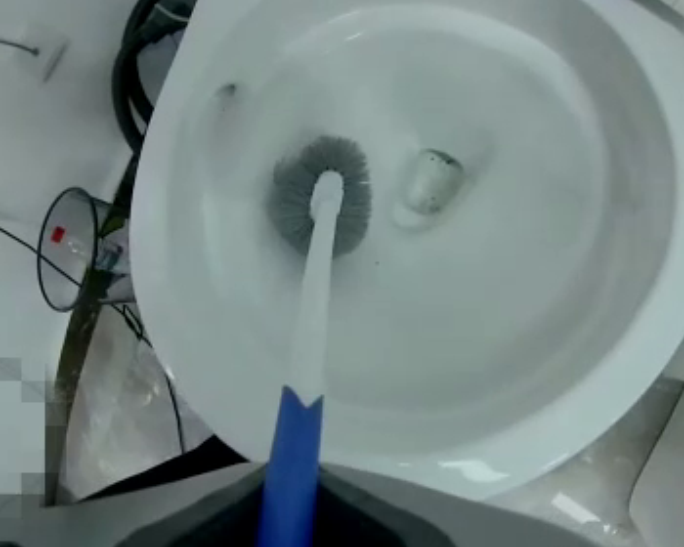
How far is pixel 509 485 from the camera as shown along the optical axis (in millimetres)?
124

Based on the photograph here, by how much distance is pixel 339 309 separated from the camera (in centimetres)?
27.1

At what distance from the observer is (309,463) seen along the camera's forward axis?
0.256 ft

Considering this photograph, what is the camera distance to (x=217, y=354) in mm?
187

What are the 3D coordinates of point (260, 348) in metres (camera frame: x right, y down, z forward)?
(-0.064, 0.059, 0.221)

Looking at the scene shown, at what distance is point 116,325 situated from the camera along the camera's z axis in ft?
2.27

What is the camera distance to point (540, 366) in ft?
0.54

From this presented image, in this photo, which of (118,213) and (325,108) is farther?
(118,213)

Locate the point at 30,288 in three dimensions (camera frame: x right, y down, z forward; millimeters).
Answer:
(-749, 2, 488)

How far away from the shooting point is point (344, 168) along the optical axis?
0.867 ft

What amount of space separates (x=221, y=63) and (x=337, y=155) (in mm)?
122

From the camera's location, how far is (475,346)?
21.3 cm

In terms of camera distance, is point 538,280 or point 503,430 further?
point 538,280

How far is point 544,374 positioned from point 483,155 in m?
0.26

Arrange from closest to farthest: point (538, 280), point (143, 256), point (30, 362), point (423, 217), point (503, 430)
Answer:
point (503, 430), point (143, 256), point (538, 280), point (423, 217), point (30, 362)

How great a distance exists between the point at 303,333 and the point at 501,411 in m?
0.12

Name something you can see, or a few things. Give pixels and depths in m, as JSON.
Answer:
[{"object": "wet porcelain", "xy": [534, 223], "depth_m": 0.239}]

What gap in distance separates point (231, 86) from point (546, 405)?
31.6cm
